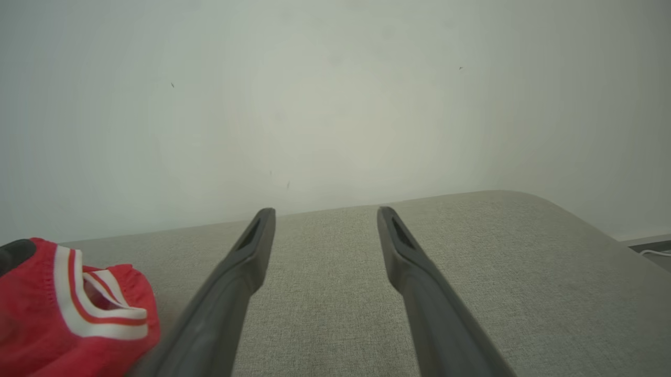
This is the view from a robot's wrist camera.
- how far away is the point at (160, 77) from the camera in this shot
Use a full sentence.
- The point at (160, 77) lies at roughly 47.4 centimeters from the camera.
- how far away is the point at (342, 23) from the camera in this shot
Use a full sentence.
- The point at (342, 23) lies at roughly 44.1 centimeters from the camera.
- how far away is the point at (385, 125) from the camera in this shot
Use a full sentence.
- The point at (385, 125) lies at roughly 50.3 centimeters from the camera.
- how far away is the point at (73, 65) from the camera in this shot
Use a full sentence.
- The point at (73, 65) lies at roughly 46.5 centimeters from the camera.
